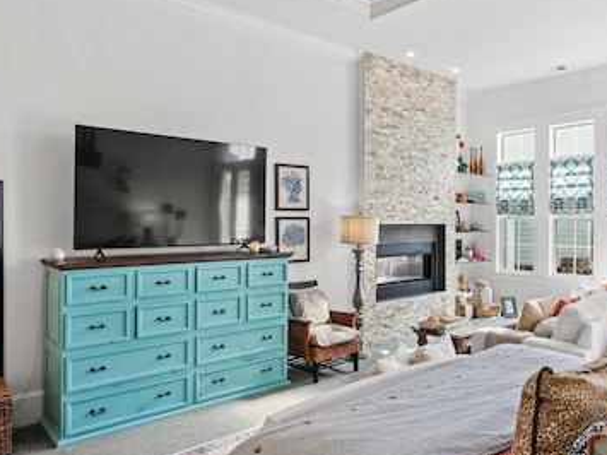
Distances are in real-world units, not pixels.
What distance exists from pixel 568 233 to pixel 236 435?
15.9ft

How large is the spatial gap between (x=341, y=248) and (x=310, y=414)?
3643mm

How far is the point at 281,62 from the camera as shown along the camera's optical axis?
16.7 feet

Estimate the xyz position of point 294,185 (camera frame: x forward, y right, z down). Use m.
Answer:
(5.21, -0.06, -0.41)

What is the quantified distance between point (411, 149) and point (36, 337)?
4.09 meters

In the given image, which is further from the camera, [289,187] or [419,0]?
[289,187]

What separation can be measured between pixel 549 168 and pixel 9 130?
18.8 ft

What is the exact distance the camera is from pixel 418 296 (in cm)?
629

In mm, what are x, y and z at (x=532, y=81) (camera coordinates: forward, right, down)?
(6411, 2967, -1897)

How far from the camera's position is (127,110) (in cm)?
421

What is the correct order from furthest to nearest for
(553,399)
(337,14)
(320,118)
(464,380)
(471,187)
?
(471,187)
(320,118)
(337,14)
(464,380)
(553,399)

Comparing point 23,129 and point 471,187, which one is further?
point 471,187

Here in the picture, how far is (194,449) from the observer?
11.0 ft

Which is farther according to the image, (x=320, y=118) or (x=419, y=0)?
(x=320, y=118)

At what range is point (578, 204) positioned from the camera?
6103 millimetres

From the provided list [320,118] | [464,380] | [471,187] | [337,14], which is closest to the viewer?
[464,380]

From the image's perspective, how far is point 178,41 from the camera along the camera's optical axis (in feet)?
14.6

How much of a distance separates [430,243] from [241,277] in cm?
312

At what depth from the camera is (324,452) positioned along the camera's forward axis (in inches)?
59.5

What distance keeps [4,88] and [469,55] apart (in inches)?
164

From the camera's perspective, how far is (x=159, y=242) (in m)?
4.10

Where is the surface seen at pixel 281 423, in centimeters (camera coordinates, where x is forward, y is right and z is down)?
(200, -7, 72)

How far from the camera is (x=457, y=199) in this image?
7019 millimetres
